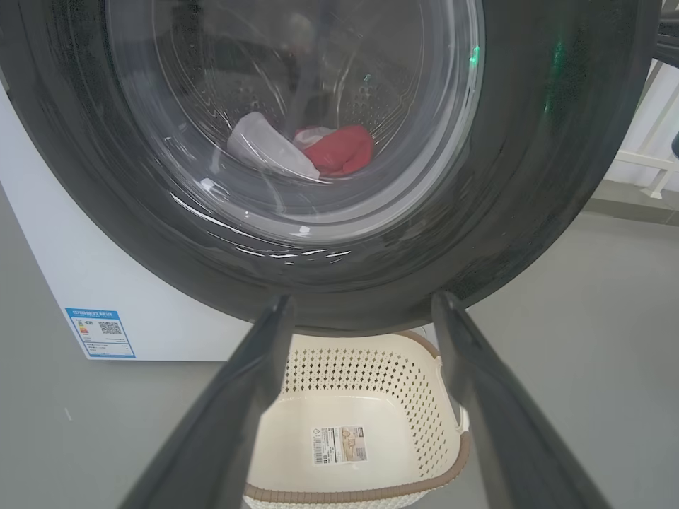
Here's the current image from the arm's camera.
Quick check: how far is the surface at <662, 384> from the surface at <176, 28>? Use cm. about 101.0cm
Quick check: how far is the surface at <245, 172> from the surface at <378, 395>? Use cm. about 39.8cm
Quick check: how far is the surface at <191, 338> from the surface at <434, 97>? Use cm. about 46.7cm
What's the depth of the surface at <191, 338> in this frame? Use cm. about 53.0cm
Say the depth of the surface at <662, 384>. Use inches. about 25.6in
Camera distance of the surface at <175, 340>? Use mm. about 530mm
